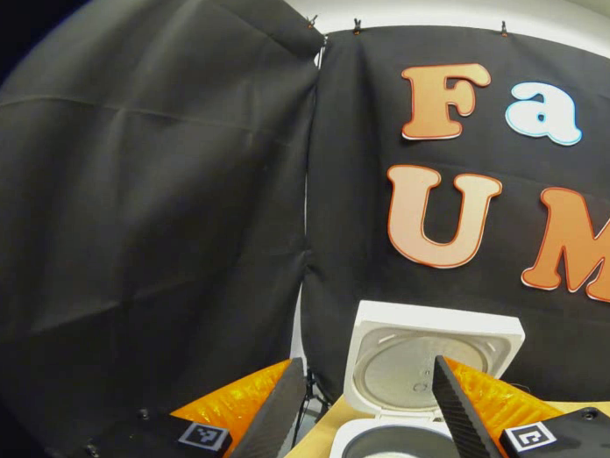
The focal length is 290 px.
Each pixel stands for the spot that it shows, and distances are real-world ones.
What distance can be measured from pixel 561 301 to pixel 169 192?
1.015m

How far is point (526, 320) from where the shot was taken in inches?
22.08

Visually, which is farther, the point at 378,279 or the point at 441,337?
the point at 378,279

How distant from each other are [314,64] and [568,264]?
1.177 meters

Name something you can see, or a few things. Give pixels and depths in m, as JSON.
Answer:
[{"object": "lid", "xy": [424, 361], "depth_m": 0.316}]

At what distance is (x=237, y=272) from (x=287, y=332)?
1.367 feet

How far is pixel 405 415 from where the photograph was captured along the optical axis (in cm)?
35.5

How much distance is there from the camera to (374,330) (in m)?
0.313

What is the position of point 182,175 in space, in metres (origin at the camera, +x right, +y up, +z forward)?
(-0.269, 0.132, 0.556)

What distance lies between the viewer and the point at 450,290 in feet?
2.355

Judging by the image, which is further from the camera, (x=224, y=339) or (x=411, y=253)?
(x=411, y=253)

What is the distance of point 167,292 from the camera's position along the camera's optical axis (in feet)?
1.807

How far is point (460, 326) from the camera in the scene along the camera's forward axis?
282 mm

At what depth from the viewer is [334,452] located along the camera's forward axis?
0.297 metres

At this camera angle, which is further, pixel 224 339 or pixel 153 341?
pixel 224 339

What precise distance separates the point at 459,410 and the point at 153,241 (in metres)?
0.572

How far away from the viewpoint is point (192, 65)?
512 mm

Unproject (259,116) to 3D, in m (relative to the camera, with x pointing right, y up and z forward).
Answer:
(-0.144, 0.364, 0.743)
